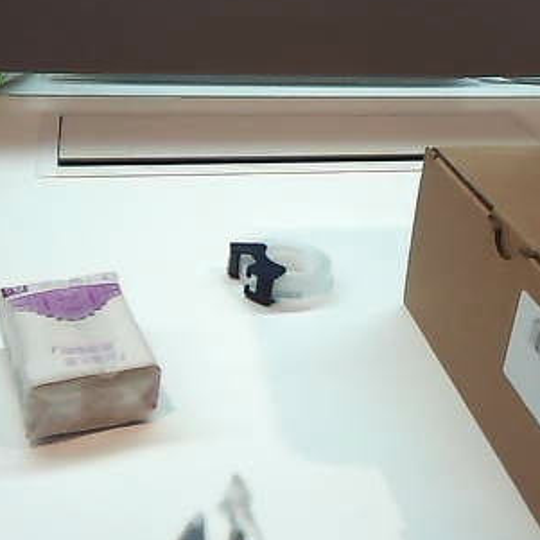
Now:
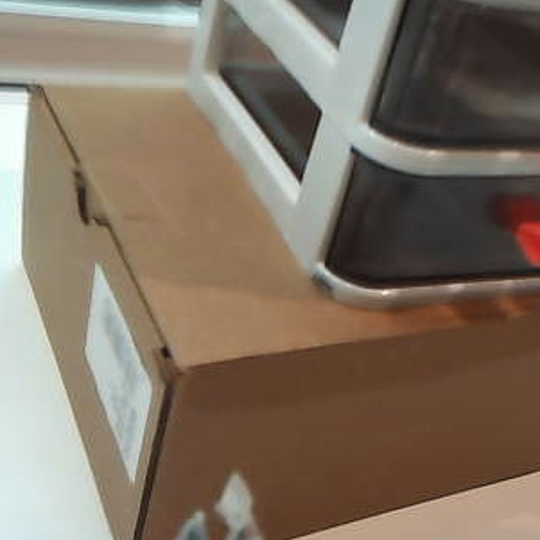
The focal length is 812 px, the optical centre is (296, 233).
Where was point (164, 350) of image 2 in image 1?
out of view
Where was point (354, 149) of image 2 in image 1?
out of view
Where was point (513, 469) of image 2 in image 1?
out of view
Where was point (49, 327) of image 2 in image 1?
[445, 355]
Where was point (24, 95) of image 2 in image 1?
[365, 166]
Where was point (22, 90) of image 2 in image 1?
[362, 162]
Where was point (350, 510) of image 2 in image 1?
out of view
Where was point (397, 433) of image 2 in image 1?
out of view
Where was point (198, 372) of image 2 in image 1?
out of view
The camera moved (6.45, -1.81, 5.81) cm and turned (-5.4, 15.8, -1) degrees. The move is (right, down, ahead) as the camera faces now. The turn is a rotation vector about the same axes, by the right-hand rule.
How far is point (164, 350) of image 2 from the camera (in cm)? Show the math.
Match in image 1: out of view, so can't triangulate
Depth by eye ≈ 22.5 cm
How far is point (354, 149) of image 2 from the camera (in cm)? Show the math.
Match in image 1: out of view, so can't triangulate
Depth by eye ≈ 24.6 cm
